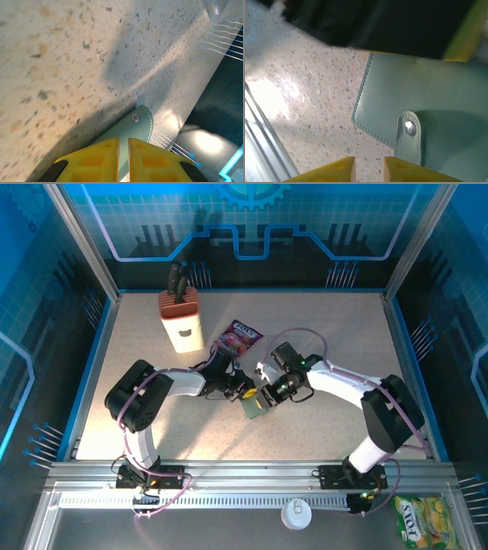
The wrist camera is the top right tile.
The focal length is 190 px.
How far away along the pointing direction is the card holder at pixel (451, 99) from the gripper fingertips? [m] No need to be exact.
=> 0.04 m
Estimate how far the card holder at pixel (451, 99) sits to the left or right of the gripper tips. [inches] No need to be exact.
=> Right 2 in
